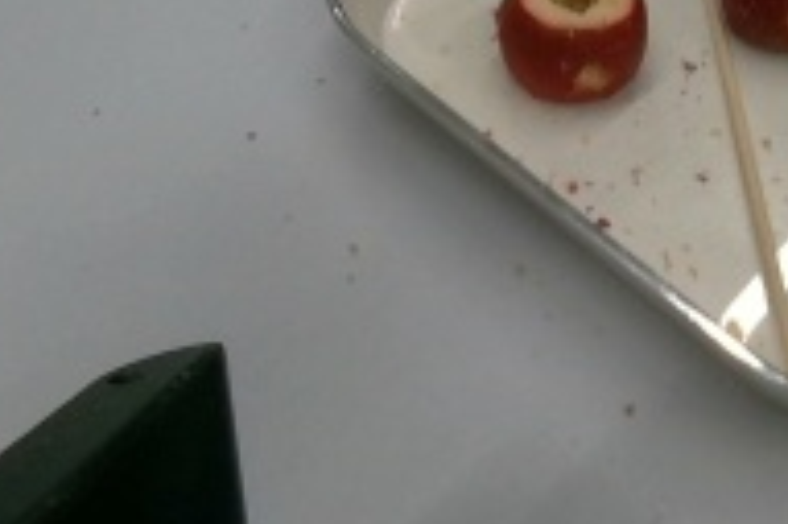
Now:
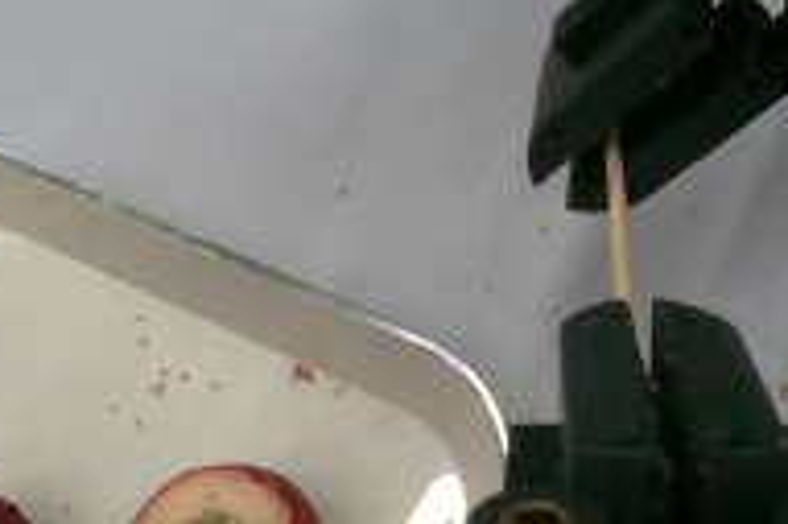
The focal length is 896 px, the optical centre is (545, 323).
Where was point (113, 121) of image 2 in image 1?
out of view
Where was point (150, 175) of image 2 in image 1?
out of view
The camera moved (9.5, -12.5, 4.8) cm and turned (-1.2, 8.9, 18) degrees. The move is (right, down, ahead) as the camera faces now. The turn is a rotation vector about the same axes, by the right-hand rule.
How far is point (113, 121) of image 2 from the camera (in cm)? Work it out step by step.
In image 1: out of view, so can't triangulate
Estimated depth ≈ 20.1 cm
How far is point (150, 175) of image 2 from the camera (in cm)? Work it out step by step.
In image 1: out of view, so can't triangulate
Estimated depth ≈ 19.4 cm
